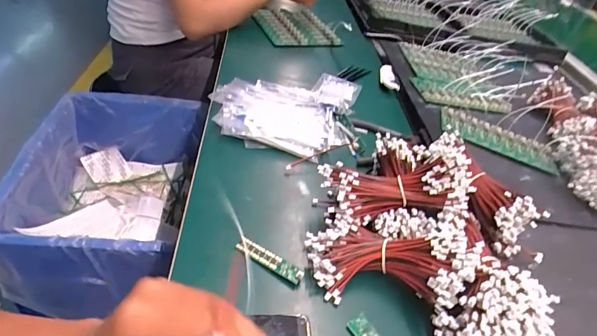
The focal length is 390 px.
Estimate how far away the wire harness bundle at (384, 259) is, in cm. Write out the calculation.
Endpoints: (306, 249), (483, 239)
Real size ≈ 19.1 cm
Size in pixels = √((483 − 306)² + (249 − 239)²) = 177 px
Distance from the camera = focal length × real size / size in pixels = 390 × 19.1 / 177 = 42.1 cm
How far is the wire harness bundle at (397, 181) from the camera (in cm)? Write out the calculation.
Endpoints: (322, 187), (468, 158)
Real size ≈ 17.6 cm
Size in pixels = √((468 − 322)² + (187 − 158)²) = 149 px
Distance from the camera = focal length × real size / size in pixels = 390 × 17.6 / 149 = 46.1 cm
